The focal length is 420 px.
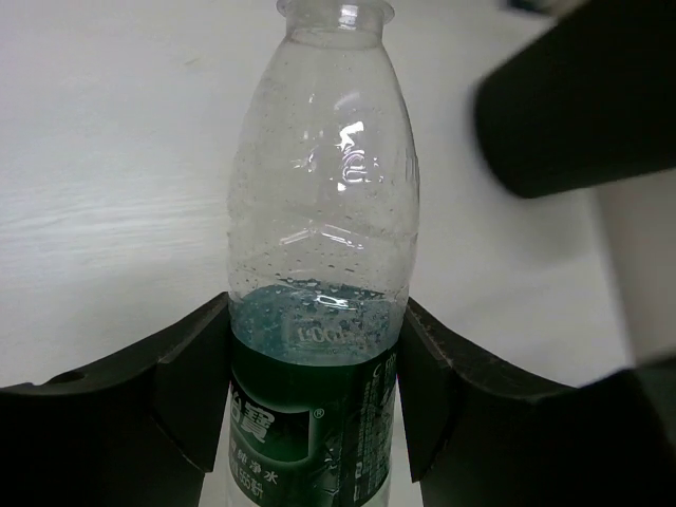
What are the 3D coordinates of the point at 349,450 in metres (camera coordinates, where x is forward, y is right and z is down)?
(0.122, 0.006, 0.057)

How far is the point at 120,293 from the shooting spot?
0.308 m

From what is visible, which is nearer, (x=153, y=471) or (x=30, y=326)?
(x=153, y=471)

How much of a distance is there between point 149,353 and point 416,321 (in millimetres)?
67

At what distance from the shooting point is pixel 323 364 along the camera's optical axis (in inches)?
4.43

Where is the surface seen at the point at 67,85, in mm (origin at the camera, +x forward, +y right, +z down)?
(308, -198, -130)

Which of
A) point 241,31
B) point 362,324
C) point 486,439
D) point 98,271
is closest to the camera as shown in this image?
point 486,439

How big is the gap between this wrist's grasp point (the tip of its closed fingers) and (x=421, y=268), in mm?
326

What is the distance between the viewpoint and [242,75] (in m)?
0.382

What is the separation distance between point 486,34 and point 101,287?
578mm

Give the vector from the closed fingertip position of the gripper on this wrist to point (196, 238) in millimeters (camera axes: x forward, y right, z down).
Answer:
(192, -104, -33)

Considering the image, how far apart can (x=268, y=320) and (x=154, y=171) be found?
263 millimetres

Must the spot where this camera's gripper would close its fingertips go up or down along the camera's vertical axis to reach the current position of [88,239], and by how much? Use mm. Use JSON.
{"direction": "up", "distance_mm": 30}

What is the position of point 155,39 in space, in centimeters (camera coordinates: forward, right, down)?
(34.6, -14.7, -18.3)

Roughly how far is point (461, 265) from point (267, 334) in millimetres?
411

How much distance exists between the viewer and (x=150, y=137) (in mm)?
334

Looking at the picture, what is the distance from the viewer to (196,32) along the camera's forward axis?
14.36 inches

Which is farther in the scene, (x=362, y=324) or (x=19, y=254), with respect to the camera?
(x=19, y=254)

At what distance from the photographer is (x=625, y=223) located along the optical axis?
2.110ft

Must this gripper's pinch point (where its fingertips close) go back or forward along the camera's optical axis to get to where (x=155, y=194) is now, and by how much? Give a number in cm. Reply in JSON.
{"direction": "forward", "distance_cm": 18.1}

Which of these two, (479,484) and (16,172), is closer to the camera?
(479,484)

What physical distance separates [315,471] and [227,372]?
3.9 cm

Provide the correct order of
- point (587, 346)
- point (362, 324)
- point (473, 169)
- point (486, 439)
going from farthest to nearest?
point (587, 346) > point (473, 169) > point (362, 324) > point (486, 439)

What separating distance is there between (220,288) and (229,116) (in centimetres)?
15.4

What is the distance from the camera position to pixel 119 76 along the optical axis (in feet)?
1.076

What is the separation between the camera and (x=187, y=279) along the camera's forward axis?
334 millimetres

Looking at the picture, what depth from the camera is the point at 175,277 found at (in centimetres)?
33.0
